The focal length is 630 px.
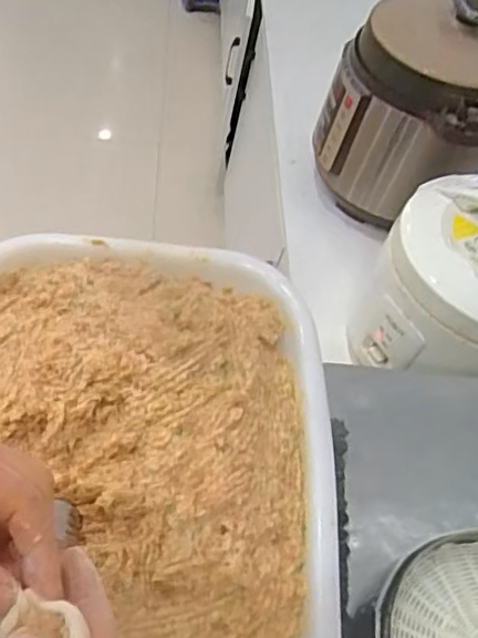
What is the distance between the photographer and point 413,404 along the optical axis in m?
0.656

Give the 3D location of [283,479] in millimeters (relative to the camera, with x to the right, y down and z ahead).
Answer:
(28, 111, 440)

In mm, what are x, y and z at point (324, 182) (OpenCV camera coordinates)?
(141, -237, 1140)

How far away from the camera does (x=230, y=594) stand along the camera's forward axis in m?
0.386

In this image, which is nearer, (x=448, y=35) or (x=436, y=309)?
(x=436, y=309)

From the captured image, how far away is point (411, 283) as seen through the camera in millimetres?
763

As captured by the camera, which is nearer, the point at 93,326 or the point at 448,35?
the point at 93,326

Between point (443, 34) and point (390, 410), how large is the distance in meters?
0.615

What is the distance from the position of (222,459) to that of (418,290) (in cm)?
42.7

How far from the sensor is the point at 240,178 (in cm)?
193.1

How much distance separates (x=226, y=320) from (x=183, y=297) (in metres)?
0.039

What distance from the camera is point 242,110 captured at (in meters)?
1.695

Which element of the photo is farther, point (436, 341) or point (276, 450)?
point (436, 341)

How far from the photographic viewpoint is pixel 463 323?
2.445 ft

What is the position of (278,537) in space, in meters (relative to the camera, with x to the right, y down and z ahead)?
(0.023, 0.144, 0.417)

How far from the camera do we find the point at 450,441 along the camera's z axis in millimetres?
651

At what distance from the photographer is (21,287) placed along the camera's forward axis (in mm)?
506

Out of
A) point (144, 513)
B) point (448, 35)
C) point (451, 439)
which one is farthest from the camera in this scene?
point (448, 35)

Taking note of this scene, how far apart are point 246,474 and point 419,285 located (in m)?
0.420

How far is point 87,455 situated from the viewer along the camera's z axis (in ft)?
1.298

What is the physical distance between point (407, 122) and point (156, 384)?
2.431 feet

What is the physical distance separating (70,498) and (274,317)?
0.238 metres

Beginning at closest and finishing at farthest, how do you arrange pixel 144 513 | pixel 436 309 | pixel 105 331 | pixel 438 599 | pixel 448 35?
pixel 144 513, pixel 105 331, pixel 438 599, pixel 436 309, pixel 448 35
